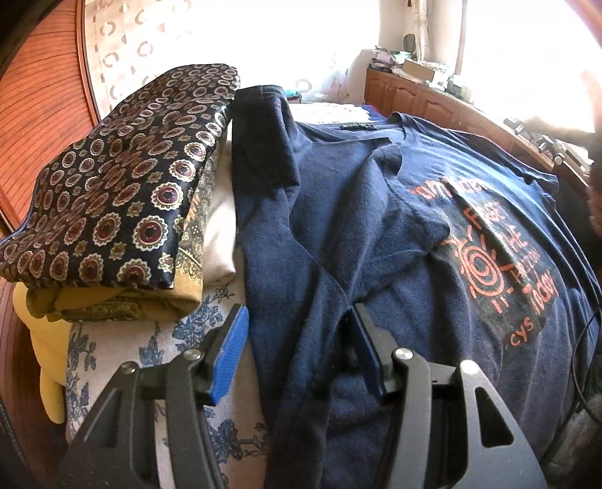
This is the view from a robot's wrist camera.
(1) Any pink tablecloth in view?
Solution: No
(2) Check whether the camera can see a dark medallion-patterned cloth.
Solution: Yes
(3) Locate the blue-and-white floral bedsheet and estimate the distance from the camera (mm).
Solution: (158, 338), 114 mm
